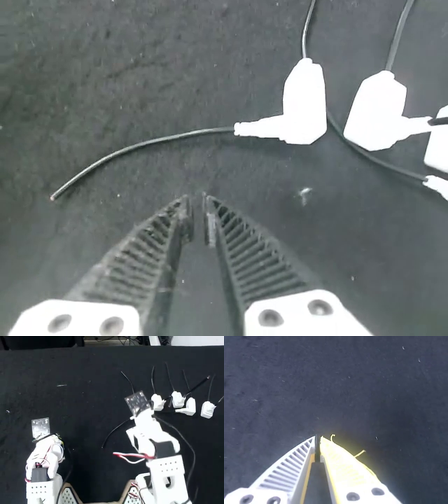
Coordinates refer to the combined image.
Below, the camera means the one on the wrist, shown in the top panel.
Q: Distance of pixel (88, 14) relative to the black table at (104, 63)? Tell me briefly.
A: Roughly 0.036 m.
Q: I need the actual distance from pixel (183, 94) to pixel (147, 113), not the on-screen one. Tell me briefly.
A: ~0.028 m
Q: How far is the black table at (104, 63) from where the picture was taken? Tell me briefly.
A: 0.218 m, roughly.
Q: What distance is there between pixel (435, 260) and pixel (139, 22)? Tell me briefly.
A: Somewhere around 0.277 m.
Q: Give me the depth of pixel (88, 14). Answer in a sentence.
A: I'd estimate 0.220 m.
